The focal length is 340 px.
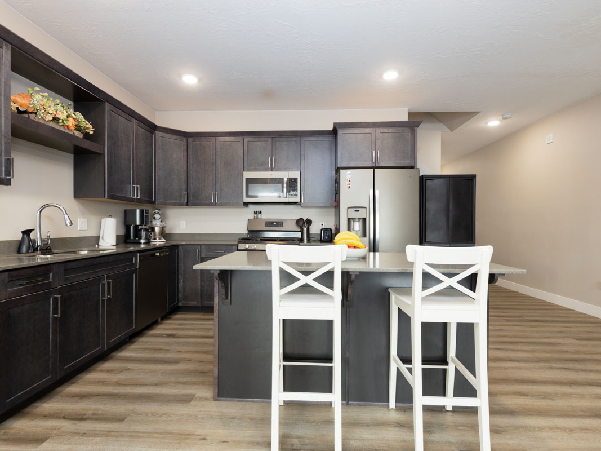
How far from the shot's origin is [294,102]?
4343mm

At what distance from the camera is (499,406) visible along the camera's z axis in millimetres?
2117

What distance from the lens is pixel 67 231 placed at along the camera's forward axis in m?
3.11

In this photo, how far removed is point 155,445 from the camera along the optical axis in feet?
5.51

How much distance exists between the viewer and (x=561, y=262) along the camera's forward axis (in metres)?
4.78

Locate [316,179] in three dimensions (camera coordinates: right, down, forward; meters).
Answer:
(0.20, -0.60, 4.40)

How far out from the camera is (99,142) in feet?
10.3

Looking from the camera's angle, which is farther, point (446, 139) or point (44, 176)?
point (446, 139)

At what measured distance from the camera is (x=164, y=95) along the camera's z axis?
4059mm

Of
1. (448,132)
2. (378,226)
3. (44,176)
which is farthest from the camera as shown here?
(448,132)

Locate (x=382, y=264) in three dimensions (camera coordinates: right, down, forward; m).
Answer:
(0.48, 0.23, 2.02)

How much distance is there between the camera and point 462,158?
7.89 metres

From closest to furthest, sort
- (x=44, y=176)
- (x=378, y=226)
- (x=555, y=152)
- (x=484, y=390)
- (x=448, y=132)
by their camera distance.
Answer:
(x=484, y=390)
(x=44, y=176)
(x=378, y=226)
(x=555, y=152)
(x=448, y=132)

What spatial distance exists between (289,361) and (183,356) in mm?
1179

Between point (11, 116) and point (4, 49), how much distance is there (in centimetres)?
41

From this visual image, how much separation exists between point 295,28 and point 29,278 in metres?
2.56

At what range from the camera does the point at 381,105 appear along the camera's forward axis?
443 centimetres

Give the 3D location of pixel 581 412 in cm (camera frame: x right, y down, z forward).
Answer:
(168, 111, 207)

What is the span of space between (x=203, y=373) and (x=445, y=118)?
4.90 m

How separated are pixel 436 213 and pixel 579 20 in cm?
247

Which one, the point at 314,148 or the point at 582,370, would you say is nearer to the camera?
the point at 582,370

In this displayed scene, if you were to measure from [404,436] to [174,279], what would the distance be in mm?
3118

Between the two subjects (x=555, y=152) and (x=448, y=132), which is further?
(x=448, y=132)
